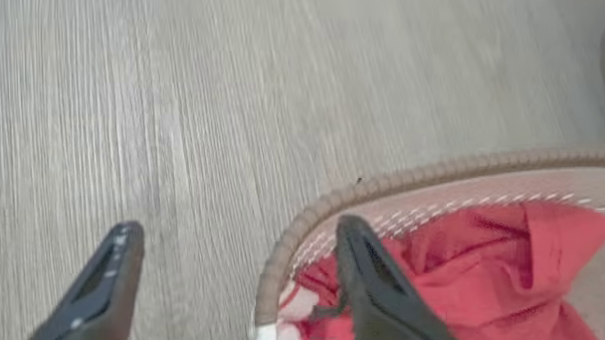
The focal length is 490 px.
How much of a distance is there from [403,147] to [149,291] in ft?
0.819

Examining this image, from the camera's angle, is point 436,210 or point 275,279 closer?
point 275,279

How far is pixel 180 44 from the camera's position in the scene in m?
0.418

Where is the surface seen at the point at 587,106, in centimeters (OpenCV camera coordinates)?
(28.8, -6.5, 51.9)

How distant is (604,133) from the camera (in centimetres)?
51.3

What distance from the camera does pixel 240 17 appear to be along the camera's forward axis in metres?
0.443

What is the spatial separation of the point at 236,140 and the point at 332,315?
171 mm

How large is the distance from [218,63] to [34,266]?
0.733 ft

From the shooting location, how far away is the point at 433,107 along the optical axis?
0.468 m

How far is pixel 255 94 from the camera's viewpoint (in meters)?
0.422

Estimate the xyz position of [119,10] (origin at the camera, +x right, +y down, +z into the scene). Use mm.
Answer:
(-162, -142, 412)

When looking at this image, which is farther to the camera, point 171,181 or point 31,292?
point 171,181

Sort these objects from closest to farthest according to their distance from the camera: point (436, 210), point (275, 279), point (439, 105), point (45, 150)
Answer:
point (275, 279) → point (436, 210) → point (45, 150) → point (439, 105)

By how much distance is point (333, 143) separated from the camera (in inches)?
16.83

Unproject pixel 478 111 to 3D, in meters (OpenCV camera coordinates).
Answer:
(0.166, -0.056, 0.480)

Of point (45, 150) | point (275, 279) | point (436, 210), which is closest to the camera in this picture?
point (275, 279)

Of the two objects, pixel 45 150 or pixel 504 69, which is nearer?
pixel 45 150

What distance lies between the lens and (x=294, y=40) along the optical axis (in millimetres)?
451

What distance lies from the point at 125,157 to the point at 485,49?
36.8 cm

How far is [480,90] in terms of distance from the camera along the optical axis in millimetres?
489

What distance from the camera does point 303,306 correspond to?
0.310 meters

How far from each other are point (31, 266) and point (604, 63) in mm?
589

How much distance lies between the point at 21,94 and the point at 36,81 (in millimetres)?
17
